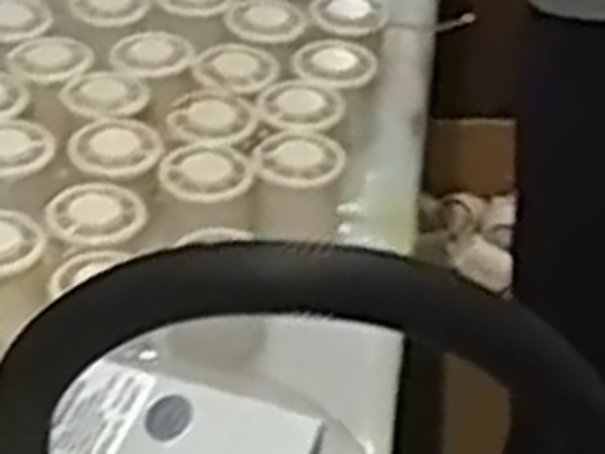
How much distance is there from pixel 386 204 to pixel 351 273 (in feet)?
1.462

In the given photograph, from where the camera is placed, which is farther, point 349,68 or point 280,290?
point 349,68

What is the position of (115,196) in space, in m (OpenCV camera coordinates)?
(-0.110, -0.018, 0.851)

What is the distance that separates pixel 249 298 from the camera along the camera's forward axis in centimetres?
55.0

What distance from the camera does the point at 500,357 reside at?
546mm

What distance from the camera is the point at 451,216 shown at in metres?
1.926

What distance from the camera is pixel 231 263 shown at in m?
0.544

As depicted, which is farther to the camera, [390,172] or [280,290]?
[390,172]

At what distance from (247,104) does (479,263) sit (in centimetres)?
104.5

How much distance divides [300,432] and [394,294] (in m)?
0.124

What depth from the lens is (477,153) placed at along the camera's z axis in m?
1.893

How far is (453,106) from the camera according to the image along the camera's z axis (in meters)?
1.923

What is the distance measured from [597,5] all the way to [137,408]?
57.9cm

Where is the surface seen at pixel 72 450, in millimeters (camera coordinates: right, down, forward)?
(-99, 96, 620)

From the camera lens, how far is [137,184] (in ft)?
2.859

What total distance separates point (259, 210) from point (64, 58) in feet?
0.620

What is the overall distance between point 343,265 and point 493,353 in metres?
0.066

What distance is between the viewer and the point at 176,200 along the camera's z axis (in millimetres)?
859

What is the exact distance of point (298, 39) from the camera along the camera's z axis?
3.340ft

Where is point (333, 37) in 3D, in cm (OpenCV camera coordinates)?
(2.1, -13.1, 101.4)
